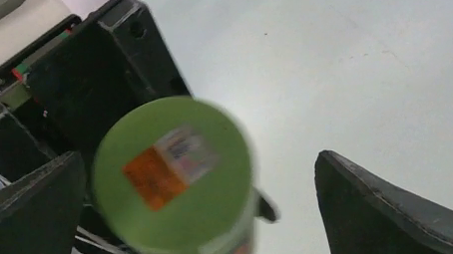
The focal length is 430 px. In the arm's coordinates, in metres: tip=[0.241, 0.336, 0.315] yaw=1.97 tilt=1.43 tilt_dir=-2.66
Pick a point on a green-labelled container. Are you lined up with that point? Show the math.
Green-labelled container: at (172, 172)
Where the gripper would land, going straight down: (199, 159)
Error right in the picture ≈ 0.002 m
Error up in the picture ≈ -0.012 m
Picture right, in the arm's axes = (cos(yaw), sin(yaw)) = (cos(1.97), sin(1.97)) = (-0.389, 0.921)
Picture up, in the arm's axes = (-sin(yaw), cos(yaw)) = (-0.921, -0.389)
Move = error right × picture right + error up × picture up = 0.002 × (-0.389, 0.921) + (-0.012) × (-0.921, -0.389) = (0.010, 0.007) m
Goal = tip + move = (0.241, 0.336) + (0.010, 0.007) = (0.251, 0.343) m
Distance to move = √(0.010² + 0.007²) = 0.012 m
Lined up (within 0.02 m)? 0.012 < 0.02, so yes
